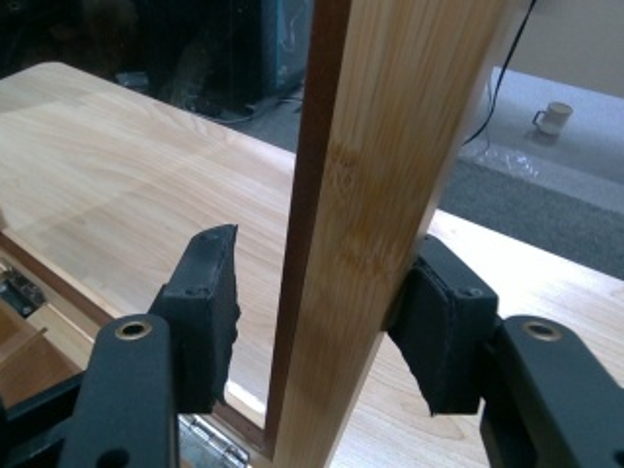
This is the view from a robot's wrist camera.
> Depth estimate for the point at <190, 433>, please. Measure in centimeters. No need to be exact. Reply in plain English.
Around 18 cm.
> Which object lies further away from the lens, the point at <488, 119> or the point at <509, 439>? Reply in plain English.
The point at <488, 119> is deeper.
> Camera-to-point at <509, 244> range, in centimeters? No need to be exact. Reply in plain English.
Around 37 cm.
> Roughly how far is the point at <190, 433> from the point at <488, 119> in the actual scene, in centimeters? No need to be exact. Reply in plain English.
Close to 180 cm.
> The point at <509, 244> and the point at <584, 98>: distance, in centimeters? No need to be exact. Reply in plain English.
Around 200 cm, point to point.
